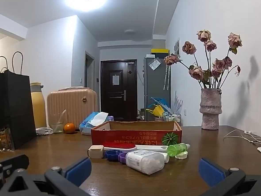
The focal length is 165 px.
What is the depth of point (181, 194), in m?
0.290
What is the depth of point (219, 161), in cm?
43.9
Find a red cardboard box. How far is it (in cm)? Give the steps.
Position in the image: (136, 136)
Endpoints: (91, 134), (181, 134)
Size in the image = 181 - 91 = 90 px
Real size ≈ 32.5 cm
Depth = focal length · real size / size in the image = 165 · 32.5 / 90 = 59.6 cm
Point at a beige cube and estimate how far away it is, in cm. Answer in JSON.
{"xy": [96, 151], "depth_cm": 48.2}
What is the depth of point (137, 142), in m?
0.578
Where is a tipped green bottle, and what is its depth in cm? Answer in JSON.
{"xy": [176, 149], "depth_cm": 44.7}
